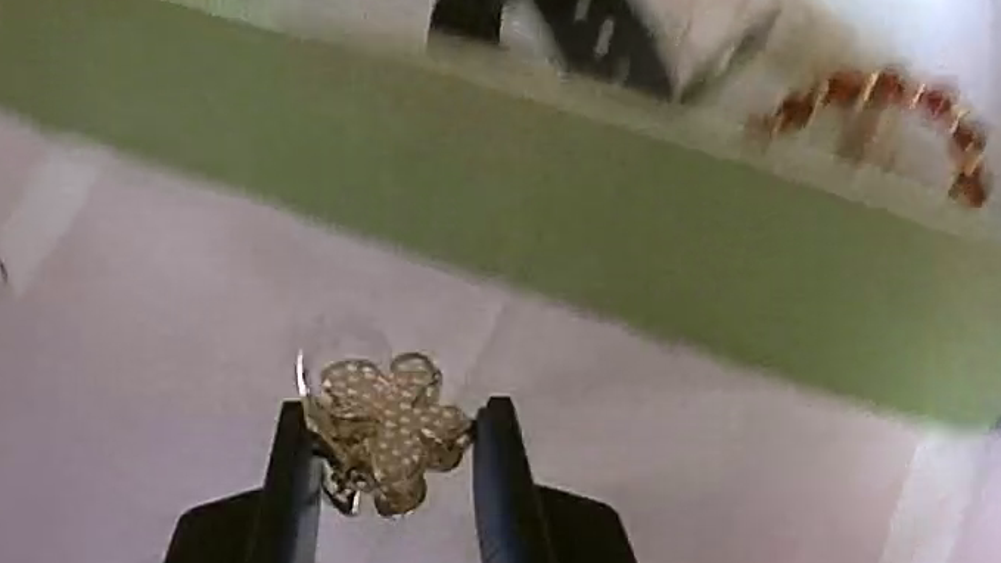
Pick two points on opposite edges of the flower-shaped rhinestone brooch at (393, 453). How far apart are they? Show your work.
Real span: about 2.2 cm
Endpoints: (379, 359), (403, 517)
Span in pixels = sqrt((403 - 379)^2 + (517 - 359)^2) = 160 px
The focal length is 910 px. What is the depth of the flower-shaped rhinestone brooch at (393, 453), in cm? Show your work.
Distance = focal length * real span / span in pixels = 910 * 2.2 / 160 = 12.5 cm
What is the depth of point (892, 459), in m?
0.163
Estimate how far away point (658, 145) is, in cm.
12.4
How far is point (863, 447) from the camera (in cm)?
16.5
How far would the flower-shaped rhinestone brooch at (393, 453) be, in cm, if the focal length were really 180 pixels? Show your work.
Distance = focal length * real span / span in pixels = 180 * 2.2 / 160 = 2.5 cm
